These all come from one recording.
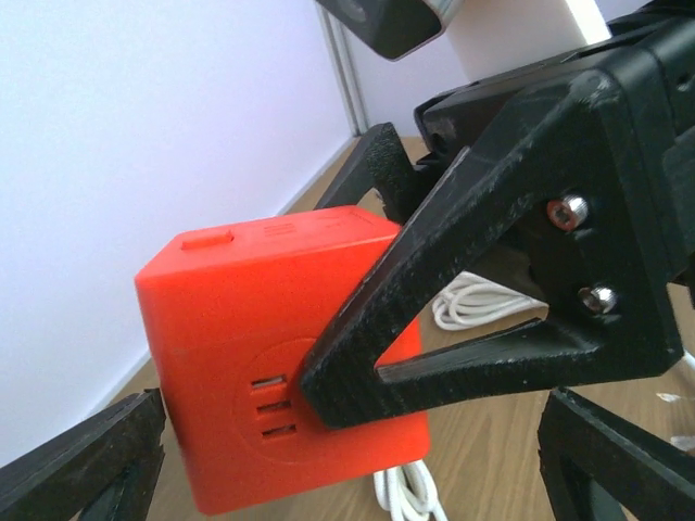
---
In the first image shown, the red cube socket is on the left.
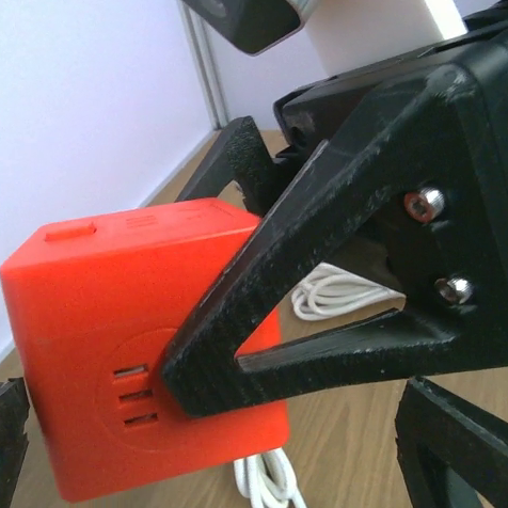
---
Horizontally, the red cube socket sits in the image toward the left.
